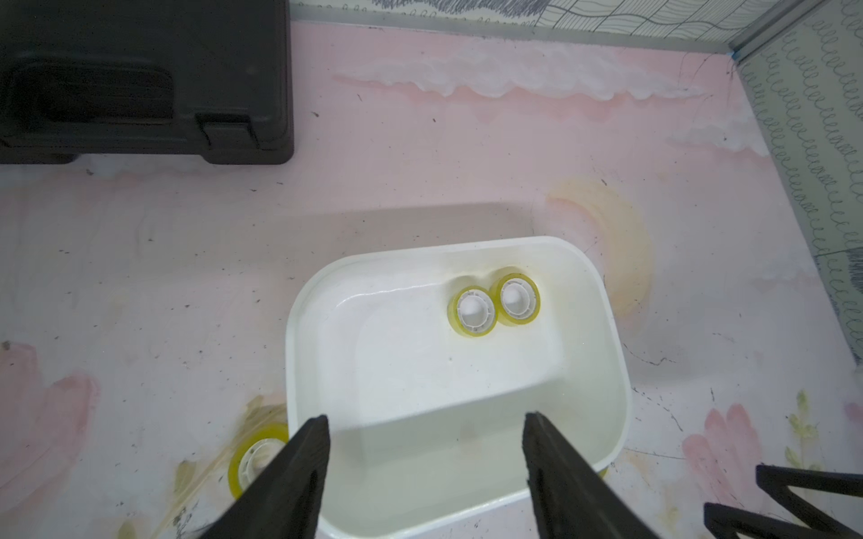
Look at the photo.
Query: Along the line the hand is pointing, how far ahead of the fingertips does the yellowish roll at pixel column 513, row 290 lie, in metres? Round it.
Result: 0.19
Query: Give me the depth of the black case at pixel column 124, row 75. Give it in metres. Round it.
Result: 0.21
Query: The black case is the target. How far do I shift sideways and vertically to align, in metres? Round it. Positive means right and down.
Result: -0.21, -0.10
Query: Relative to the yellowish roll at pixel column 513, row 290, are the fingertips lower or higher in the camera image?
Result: lower
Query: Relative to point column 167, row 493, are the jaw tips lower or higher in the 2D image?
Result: higher
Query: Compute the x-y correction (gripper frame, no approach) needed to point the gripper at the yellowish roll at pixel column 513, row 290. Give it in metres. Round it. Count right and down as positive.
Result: +0.09, +0.07
